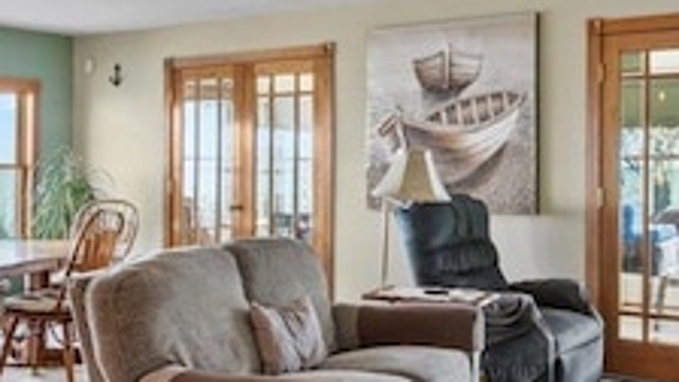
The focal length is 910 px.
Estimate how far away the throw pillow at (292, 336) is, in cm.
328.7
